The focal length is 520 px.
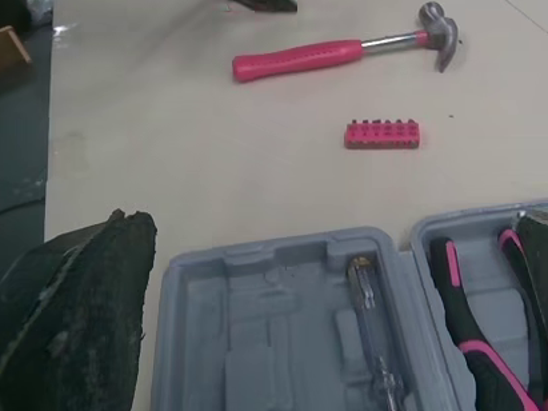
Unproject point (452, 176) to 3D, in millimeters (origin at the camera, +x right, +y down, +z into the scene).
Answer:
(108, -17, 310)

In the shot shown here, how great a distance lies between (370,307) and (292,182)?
0.338ft

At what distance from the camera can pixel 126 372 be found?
0.08 m

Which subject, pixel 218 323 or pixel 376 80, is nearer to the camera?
pixel 218 323

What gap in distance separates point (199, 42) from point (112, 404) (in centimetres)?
40.6

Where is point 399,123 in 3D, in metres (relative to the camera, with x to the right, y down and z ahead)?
(0.083, -0.054, 0.339)

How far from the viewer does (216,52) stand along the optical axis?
429 mm

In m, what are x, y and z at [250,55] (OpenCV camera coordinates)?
(-0.018, -0.115, 0.397)

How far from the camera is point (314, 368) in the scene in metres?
0.23

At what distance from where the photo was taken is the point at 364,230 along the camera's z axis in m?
0.27

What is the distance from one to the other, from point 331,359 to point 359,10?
0.32m

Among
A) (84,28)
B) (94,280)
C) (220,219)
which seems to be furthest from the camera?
(84,28)

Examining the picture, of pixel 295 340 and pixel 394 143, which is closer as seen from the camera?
pixel 295 340

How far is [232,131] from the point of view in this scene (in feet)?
1.20

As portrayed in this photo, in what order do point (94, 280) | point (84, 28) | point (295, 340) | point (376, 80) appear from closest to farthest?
point (94, 280) < point (295, 340) < point (376, 80) < point (84, 28)

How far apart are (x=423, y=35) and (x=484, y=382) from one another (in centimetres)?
27.5

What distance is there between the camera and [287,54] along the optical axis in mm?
394

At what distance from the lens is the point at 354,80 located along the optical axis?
38.4 cm

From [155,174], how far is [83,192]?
47 mm

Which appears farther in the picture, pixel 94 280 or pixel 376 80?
pixel 376 80

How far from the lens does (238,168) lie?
1.115 ft

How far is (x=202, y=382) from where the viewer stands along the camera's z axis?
238 millimetres

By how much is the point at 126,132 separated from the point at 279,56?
127 millimetres
